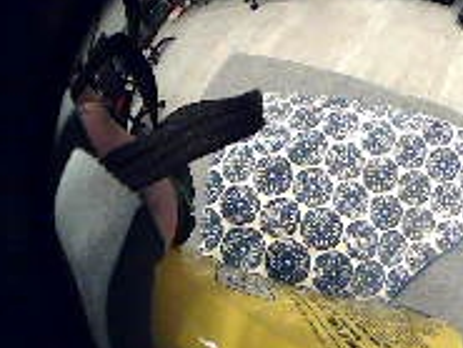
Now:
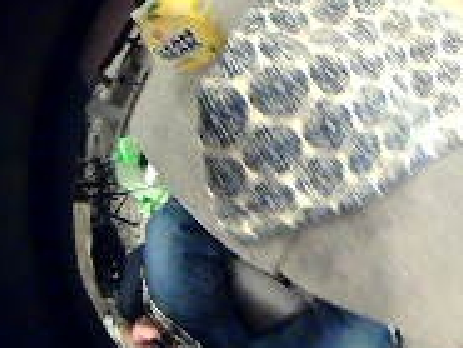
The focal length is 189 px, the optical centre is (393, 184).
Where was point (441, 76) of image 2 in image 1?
[407, 195]
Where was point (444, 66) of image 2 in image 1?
[407, 182]
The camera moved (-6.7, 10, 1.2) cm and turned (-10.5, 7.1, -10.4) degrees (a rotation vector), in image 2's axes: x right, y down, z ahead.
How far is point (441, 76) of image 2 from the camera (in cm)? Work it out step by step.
Match in image 1: (407, 195)
Lens distortion: too large to triangulate
Estimated depth ≈ 19.7 cm
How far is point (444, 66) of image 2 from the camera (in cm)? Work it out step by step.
Match in image 1: (407, 182)
Lens distortion: too large to triangulate
Estimated depth ≈ 19.4 cm
